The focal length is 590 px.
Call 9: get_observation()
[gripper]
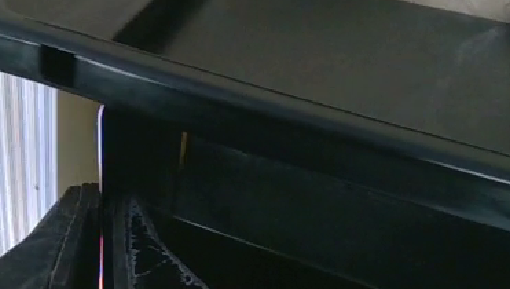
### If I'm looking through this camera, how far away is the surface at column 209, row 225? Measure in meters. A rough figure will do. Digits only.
0.22

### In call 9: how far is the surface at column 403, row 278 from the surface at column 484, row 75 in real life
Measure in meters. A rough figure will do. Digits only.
0.10

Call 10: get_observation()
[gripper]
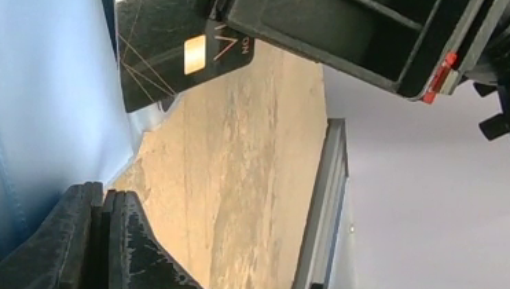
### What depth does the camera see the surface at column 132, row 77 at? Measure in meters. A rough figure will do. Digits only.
0.16

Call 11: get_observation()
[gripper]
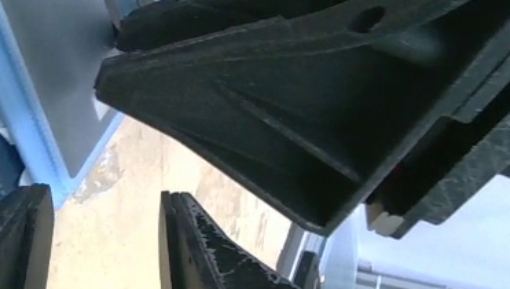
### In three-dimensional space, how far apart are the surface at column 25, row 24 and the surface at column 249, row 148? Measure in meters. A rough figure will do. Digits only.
0.07

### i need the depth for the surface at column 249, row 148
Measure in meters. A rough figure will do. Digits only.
0.18

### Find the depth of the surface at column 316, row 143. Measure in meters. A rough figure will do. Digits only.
0.17

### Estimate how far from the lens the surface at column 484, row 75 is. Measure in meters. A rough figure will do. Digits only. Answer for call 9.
0.12

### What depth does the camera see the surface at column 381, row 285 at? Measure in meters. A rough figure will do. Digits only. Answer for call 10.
0.80

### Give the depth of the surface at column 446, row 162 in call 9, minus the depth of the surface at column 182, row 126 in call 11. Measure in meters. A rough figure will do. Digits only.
-0.09

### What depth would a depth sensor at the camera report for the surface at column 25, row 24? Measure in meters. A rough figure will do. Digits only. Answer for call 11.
0.15

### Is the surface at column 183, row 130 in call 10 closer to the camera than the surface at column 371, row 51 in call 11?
no

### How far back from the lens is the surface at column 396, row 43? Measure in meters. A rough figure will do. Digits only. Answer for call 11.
0.14

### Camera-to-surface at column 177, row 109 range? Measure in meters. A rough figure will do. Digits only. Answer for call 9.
0.10

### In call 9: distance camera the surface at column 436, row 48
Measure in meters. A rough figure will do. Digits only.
0.13

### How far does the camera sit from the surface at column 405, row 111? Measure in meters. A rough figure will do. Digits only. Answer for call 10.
0.64

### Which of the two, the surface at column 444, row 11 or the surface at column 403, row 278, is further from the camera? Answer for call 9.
surface at column 403, row 278

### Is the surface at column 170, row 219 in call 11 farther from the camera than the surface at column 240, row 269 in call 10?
no

